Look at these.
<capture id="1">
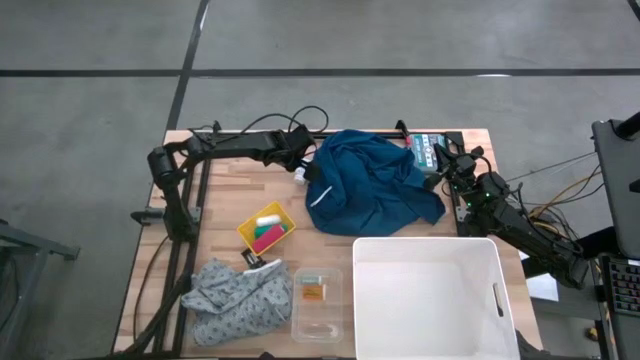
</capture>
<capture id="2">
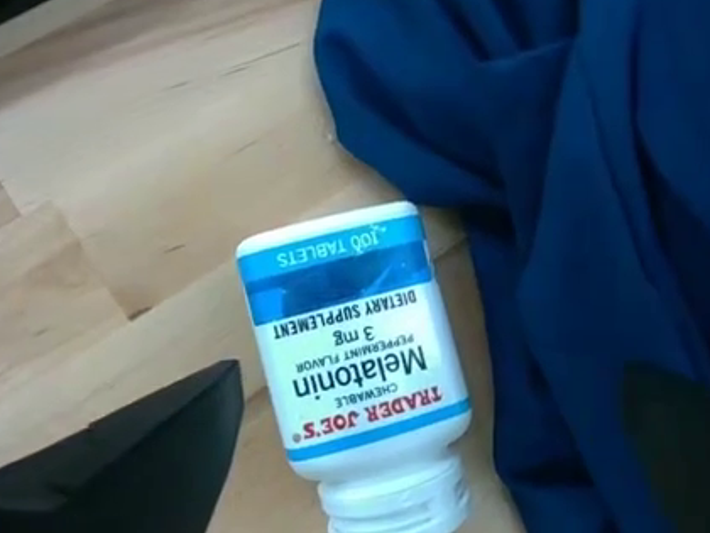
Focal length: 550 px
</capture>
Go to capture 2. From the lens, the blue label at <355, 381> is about 13 centimeters away.
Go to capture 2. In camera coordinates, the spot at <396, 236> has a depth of 13 centimeters.
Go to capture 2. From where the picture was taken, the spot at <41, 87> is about 17 centimeters away.
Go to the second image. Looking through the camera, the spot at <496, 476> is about 17 centimeters away.
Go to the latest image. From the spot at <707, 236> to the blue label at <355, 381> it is 8 centimeters.
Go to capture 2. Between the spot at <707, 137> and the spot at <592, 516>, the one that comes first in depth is the spot at <707, 137>.
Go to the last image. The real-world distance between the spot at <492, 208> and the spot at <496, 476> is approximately 8 centimeters.
